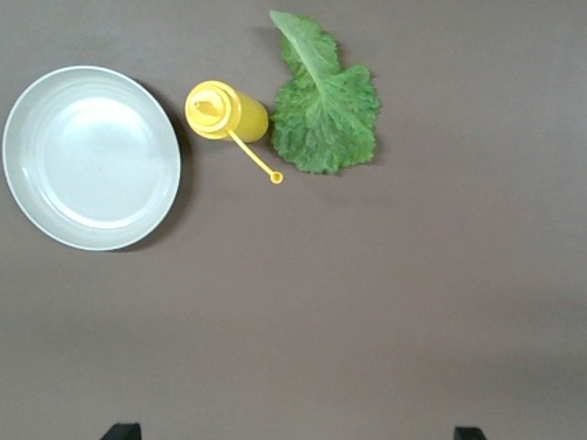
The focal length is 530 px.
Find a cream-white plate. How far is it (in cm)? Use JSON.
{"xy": [91, 154], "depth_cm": 59.2}
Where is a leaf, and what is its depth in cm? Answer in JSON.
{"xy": [326, 109], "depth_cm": 55.4}
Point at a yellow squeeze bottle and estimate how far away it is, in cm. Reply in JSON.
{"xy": [222, 113], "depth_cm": 43.3}
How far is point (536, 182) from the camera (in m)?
0.574
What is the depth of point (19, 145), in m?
0.583
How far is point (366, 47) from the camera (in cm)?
56.0
